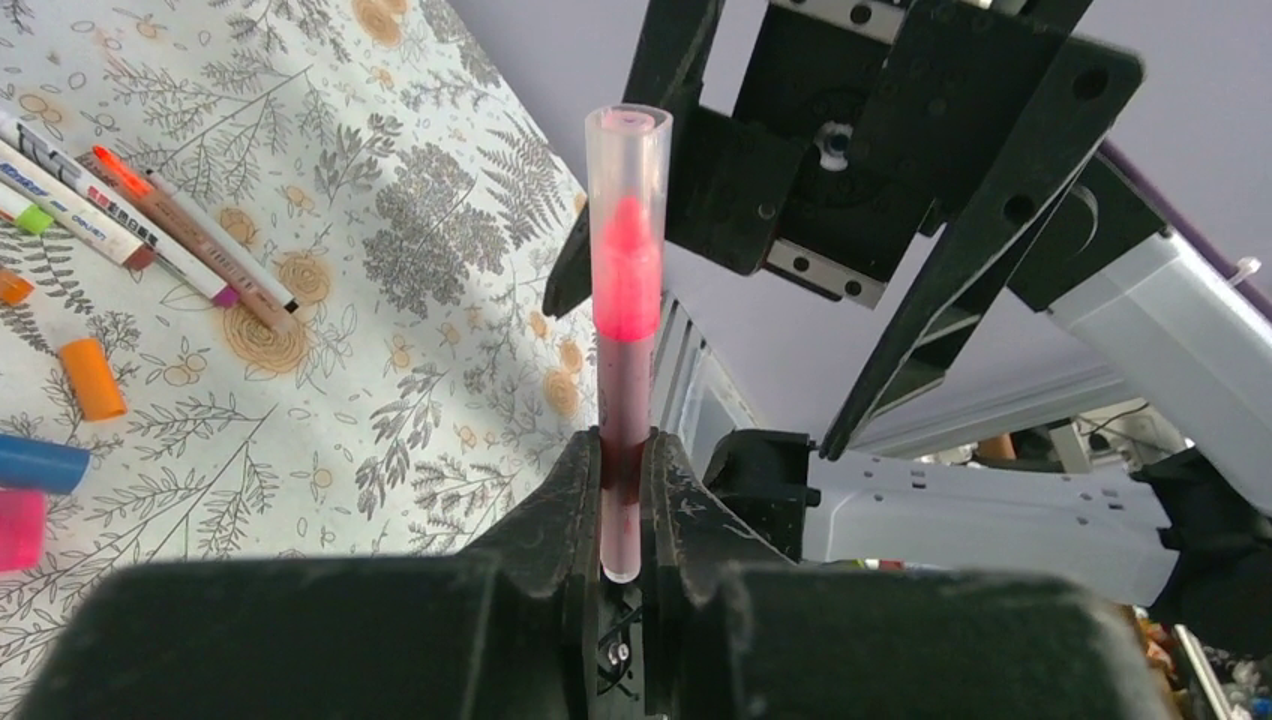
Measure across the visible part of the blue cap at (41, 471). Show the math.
Actual size ≈ 1.6 cm
Opposite edges: (38, 489), (46, 442)
Size in pixels = √((46 − 38)² + (489 − 442)²) = 48 px
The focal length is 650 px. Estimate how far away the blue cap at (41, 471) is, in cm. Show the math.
Distance = focal length × actual size / size in pixels = 650 × 1.6 / 48 = 21.7 cm
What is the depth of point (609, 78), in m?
0.591
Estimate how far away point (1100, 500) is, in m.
0.368
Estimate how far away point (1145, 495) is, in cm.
36.8
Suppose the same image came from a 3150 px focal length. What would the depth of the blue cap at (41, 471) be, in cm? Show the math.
Distance = focal length × actual size / size in pixels = 3150 × 1.6 / 48 = 105.0 cm
